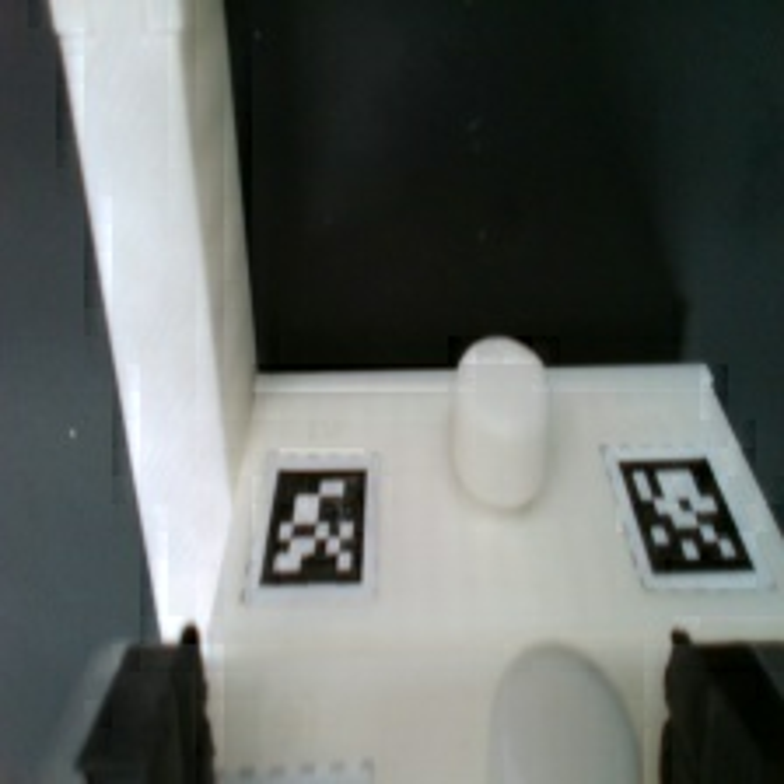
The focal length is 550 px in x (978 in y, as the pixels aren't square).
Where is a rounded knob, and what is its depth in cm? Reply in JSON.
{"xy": [502, 421], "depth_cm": 11.2}
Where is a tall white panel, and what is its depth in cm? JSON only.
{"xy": [159, 246], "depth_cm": 9.9}
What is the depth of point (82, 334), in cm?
13.7
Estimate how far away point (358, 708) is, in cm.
10.6
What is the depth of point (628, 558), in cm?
11.3
